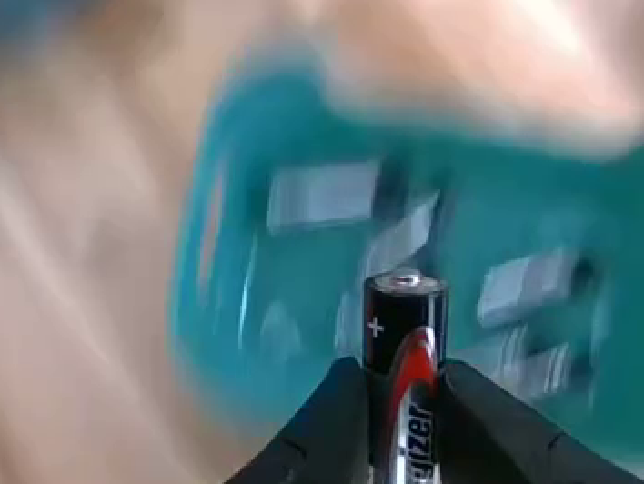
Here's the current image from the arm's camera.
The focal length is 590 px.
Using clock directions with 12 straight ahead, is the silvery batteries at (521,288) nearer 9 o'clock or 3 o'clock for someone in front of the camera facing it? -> 9 o'clock
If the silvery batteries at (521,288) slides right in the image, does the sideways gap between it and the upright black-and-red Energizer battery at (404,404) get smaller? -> no
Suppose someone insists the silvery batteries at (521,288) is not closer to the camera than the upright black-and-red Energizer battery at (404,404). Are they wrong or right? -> right
